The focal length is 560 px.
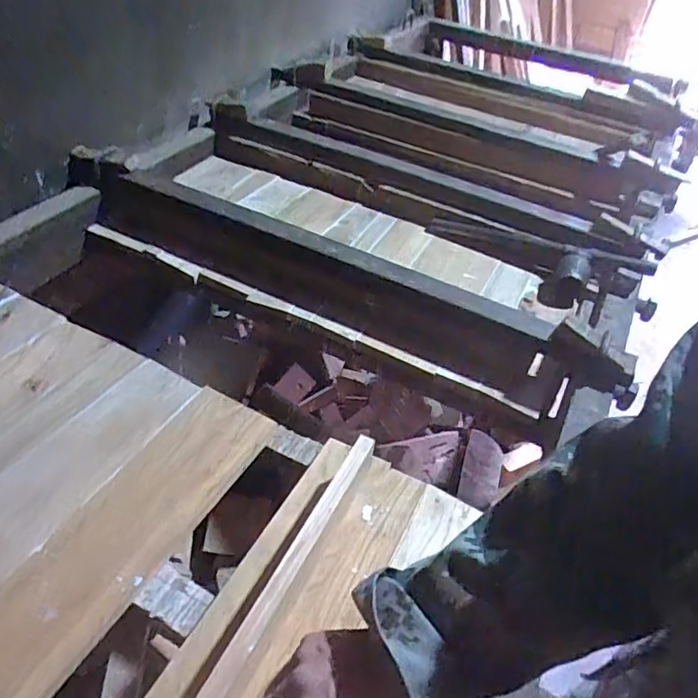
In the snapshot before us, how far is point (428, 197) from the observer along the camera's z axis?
47.25 inches

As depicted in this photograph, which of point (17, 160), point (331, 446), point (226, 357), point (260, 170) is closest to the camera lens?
point (331, 446)

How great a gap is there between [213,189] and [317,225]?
0.814ft

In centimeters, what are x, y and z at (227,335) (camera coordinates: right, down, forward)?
(-33.6, -3.8, 156.9)

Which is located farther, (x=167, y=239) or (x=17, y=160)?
(x=167, y=239)

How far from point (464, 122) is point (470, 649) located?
130.2cm

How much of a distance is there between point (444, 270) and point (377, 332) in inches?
11.83

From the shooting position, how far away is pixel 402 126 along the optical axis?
151.2cm

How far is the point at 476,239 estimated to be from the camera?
117.5cm

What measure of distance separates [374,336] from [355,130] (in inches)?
34.94

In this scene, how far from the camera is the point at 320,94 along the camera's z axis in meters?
1.568

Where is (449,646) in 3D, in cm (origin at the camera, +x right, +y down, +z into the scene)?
(6.6, 19.5, 36.5)

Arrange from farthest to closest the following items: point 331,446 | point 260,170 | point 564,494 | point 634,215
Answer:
point 260,170
point 634,215
point 331,446
point 564,494

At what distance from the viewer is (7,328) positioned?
0.943 m

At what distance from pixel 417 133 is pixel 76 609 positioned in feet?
4.325

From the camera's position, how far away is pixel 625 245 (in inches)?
42.23

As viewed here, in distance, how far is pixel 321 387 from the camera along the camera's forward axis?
1584 mm

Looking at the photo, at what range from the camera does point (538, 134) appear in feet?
5.198

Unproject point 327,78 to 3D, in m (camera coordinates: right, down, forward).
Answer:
(-0.058, -0.734, 1.543)

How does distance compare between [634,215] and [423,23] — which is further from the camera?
[423,23]

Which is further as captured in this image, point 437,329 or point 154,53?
point 154,53

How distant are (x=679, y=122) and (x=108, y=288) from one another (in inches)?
64.48

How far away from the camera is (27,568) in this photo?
659 millimetres
